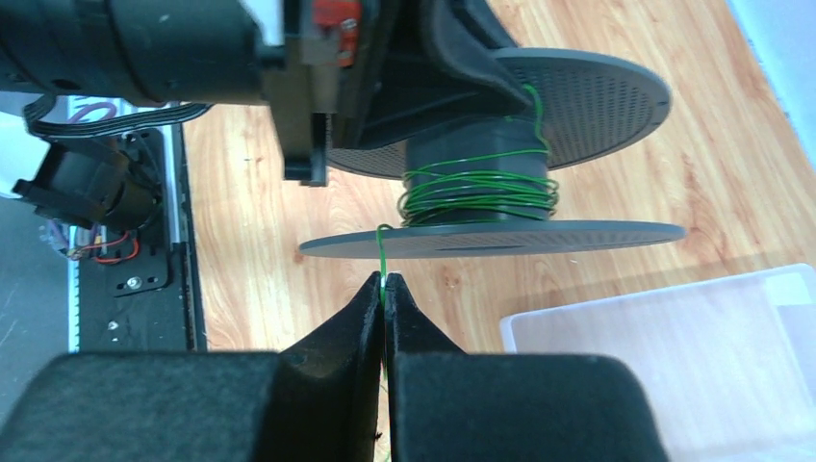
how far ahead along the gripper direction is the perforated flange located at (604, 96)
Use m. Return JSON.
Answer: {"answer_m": 0.079}
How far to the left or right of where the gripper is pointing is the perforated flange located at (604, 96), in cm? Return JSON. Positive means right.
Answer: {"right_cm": 9.3}
